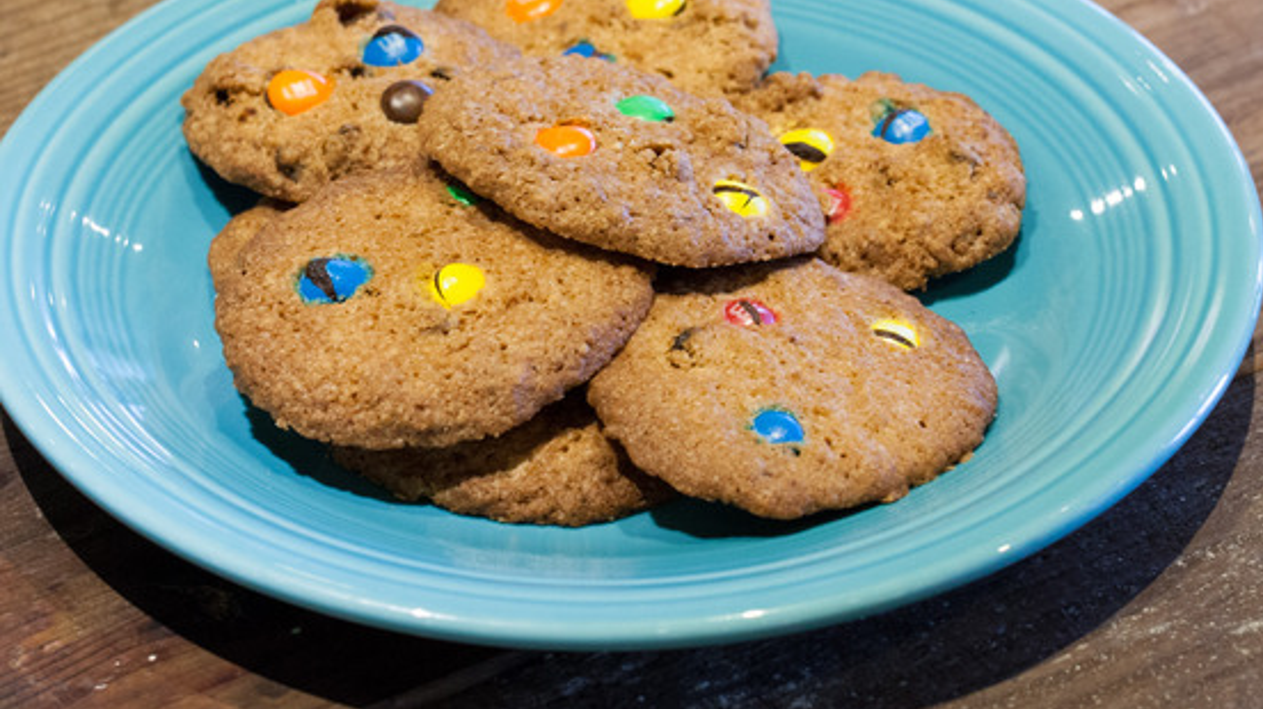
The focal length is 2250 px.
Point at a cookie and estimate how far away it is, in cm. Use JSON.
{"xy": [417, 316], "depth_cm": 36.6}
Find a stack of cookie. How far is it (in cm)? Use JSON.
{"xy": [596, 243], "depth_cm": 36.6}
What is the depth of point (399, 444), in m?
0.36
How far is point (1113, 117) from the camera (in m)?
0.42
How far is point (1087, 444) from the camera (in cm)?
35.2
